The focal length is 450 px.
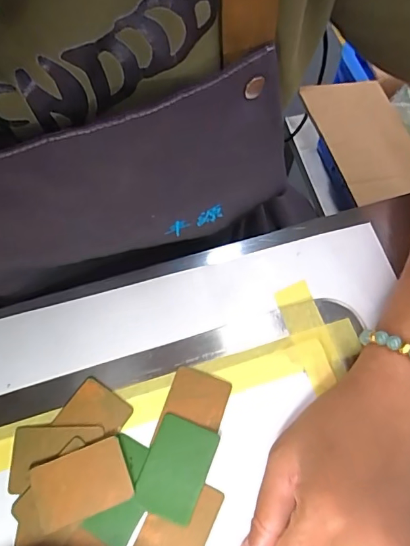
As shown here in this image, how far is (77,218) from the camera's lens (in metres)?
0.236

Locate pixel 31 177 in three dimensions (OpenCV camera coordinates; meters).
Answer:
(-0.080, -0.044, 0.206)

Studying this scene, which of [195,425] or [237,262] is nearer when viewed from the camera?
[195,425]

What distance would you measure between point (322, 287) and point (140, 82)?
17.0cm

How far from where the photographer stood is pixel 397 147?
54.4cm

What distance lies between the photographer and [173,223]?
0.272m

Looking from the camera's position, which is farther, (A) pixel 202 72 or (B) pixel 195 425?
(B) pixel 195 425

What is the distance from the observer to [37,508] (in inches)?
9.37

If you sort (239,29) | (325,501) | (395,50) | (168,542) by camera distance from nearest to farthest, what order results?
(325,501)
(239,29)
(168,542)
(395,50)

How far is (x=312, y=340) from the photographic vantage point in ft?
0.935

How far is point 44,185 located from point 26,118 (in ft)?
0.101

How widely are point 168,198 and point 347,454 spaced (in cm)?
15.9

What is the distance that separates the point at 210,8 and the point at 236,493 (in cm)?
24.7

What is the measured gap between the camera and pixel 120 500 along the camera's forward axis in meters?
0.241

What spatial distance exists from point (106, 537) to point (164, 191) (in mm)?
190

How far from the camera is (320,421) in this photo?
0.227 metres

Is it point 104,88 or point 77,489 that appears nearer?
point 104,88

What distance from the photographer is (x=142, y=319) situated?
0.299 m

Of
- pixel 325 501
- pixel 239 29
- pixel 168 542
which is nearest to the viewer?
pixel 325 501

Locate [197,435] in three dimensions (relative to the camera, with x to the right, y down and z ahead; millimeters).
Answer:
(-4, 95, 259)

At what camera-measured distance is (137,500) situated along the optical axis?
0.245 meters

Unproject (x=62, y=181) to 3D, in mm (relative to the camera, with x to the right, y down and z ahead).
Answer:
(-68, -43, 214)

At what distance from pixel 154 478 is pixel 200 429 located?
0.121 feet
